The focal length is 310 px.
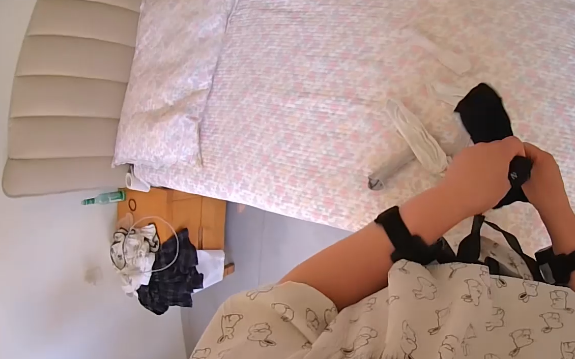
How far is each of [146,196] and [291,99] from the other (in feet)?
2.473

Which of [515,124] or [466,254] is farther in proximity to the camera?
[515,124]

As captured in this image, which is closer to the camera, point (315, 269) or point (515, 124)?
point (315, 269)

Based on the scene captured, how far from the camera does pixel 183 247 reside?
3.900 feet

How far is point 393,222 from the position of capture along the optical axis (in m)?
0.291

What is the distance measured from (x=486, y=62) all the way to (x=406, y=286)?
0.649 m

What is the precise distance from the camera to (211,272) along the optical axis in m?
1.382

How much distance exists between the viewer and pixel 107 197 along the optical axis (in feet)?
4.077

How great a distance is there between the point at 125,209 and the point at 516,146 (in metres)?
1.450

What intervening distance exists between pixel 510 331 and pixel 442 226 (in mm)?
121

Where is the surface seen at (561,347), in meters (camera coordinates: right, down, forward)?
(0.205, 0.123, 0.141)

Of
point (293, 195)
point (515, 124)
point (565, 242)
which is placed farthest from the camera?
point (293, 195)

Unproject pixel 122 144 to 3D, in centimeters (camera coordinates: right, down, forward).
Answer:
(-61.4, -15.0, 103.2)

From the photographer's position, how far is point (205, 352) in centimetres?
22.4

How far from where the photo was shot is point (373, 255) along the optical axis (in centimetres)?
28.9

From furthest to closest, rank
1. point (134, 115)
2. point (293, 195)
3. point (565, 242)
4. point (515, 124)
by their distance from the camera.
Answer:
point (134, 115) → point (293, 195) → point (515, 124) → point (565, 242)

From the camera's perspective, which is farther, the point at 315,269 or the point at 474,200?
the point at 315,269

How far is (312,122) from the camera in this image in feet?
2.698

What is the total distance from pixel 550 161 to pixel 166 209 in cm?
119.2

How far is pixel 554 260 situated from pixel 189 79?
1056 mm

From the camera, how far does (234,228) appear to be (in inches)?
62.80

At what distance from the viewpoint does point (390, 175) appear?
719 mm

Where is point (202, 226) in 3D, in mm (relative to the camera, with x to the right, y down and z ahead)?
(-391, 198, 1372)
